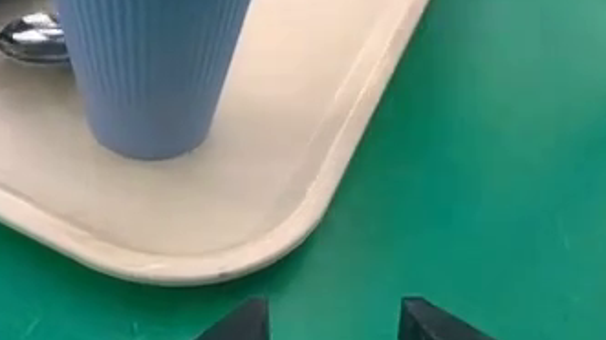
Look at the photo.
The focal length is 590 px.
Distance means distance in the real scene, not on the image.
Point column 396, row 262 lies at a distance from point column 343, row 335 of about 1.7 in.
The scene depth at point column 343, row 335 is 8.9 in.
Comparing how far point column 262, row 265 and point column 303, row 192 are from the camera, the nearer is point column 262, row 265.
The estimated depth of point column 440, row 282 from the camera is 9.8 in.
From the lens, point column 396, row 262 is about 9.9 in away.
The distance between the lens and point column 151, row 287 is 8.7 in.
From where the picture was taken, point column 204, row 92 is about 9.3 in away.
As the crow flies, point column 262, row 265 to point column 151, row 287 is 1.8 in.
